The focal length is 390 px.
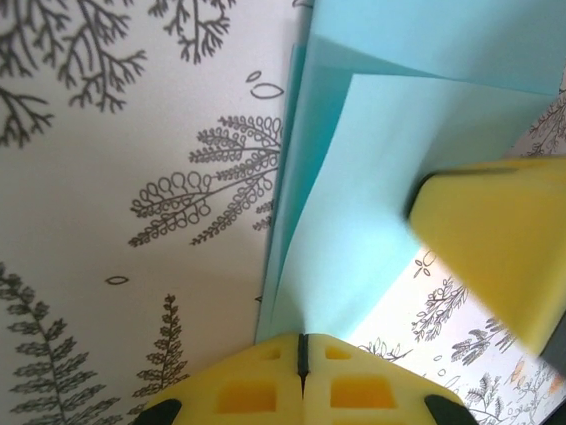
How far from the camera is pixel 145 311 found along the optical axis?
2.70 inches

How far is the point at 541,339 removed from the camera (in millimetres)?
73

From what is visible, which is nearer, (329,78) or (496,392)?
(329,78)

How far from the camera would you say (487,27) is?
0.089 meters

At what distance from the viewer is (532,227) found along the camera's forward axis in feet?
0.240

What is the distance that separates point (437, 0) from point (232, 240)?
2.52 inches

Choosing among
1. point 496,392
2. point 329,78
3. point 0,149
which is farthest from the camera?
point 496,392

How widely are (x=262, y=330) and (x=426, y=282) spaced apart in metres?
0.059

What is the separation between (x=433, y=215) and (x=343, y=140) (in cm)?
3.1

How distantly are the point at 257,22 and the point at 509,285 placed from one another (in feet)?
0.225

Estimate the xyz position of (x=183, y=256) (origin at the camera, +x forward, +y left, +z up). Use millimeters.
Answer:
(69, 17, -8)

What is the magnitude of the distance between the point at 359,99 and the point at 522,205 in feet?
0.126

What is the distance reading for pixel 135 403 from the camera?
75mm

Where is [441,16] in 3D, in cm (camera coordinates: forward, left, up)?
(8.0, -3.3, 4.1)

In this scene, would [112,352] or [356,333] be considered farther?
[356,333]

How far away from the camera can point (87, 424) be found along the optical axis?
0.071 meters

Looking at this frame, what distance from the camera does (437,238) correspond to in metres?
0.091

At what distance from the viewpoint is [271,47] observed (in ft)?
0.208

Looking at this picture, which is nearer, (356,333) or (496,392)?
(356,333)

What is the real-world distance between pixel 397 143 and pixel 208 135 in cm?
4.4

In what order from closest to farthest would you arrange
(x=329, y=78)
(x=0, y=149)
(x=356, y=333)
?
(x=0, y=149) < (x=329, y=78) < (x=356, y=333)

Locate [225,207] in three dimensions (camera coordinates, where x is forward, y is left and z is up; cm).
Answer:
(7.0, 1.0, 0.1)

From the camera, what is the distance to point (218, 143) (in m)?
0.064
